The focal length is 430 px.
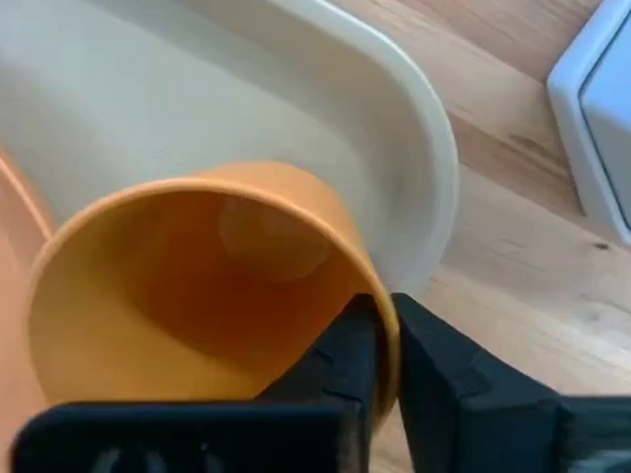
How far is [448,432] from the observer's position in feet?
0.20

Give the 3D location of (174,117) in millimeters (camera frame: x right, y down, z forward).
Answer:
(-57, -48, 178)

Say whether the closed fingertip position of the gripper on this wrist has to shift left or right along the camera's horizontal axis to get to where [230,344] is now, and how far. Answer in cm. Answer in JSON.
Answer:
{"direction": "left", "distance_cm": 4.6}

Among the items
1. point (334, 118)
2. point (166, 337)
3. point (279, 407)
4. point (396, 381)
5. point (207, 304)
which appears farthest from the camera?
point (334, 118)

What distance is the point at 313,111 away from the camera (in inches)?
6.90

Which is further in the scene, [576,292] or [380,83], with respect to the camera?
[576,292]

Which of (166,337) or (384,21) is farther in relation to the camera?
(384,21)

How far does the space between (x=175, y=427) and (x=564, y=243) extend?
202 millimetres

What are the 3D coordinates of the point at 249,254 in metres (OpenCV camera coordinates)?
(-0.027, 0.007, 0.177)

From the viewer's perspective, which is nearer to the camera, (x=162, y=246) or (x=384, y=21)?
(x=162, y=246)

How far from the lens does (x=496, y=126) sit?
17.7cm

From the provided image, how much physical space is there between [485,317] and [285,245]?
4.15 inches

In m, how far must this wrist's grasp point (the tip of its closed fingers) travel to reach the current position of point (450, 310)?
0.11

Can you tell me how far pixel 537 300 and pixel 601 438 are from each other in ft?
0.61

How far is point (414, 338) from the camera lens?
7.9 centimetres

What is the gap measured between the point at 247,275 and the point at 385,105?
86mm

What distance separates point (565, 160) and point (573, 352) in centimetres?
9.9

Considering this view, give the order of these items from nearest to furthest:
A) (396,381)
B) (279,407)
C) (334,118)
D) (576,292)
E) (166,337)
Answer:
(279,407), (396,381), (166,337), (334,118), (576,292)

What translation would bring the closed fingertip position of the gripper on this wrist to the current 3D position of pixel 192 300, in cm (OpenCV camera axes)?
(-5.9, 0.3, 3.9)

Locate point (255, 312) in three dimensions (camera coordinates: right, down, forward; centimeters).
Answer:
(-2.2, 2.8, 16.0)

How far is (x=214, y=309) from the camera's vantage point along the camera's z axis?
0.500 ft

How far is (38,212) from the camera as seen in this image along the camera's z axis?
0.507ft

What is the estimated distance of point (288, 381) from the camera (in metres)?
0.06

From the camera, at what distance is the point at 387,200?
18.4 cm

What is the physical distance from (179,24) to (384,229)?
11.5cm

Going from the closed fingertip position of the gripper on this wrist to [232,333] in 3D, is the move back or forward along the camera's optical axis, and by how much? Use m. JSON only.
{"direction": "forward", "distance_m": 0.040}

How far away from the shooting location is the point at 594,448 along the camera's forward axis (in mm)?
34
